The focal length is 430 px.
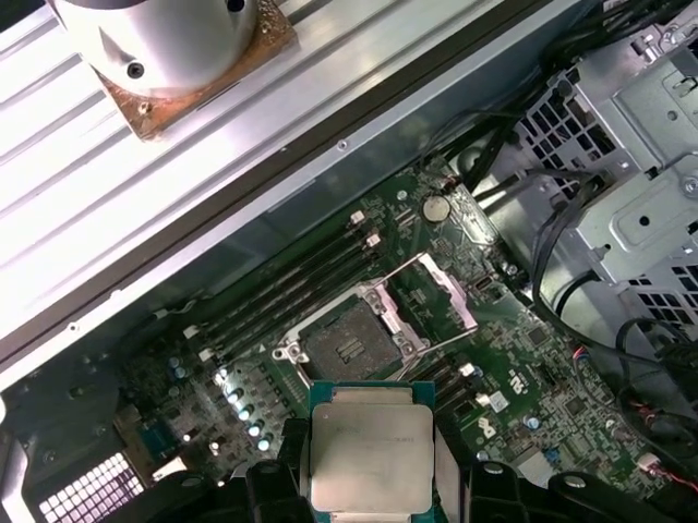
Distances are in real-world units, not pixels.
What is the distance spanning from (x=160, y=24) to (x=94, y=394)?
240 millimetres

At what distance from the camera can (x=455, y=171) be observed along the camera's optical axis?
34.5 cm

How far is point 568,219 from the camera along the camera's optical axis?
10.18 inches

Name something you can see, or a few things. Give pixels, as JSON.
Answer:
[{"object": "cpu cover", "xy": [442, 291]}]

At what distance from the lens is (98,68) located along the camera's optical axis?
33.1 cm

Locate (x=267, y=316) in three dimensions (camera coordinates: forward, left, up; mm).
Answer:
(327, 60, -38)

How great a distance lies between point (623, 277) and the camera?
0.246m

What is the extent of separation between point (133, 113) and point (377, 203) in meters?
0.212

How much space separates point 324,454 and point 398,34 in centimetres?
33.8

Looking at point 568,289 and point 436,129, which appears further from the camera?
point 568,289

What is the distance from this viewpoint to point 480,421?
1.053 feet

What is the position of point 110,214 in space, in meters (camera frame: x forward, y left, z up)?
(0.355, 0.195, 0.043)

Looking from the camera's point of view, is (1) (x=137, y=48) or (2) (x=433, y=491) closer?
(2) (x=433, y=491)

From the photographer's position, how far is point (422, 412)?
152 mm

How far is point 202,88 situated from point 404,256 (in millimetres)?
213

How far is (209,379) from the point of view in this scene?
1.067 ft

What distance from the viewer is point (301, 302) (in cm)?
32.7

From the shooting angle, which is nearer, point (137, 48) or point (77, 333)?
point (77, 333)
